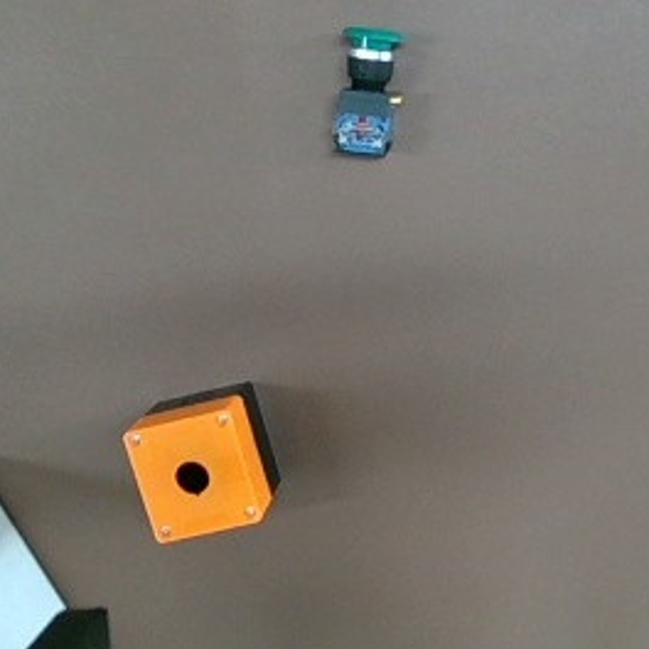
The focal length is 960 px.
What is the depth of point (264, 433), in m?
0.662
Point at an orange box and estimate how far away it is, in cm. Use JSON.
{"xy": [200, 456], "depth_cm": 60.2}
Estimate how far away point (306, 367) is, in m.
0.655
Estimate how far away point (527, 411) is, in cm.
65.8
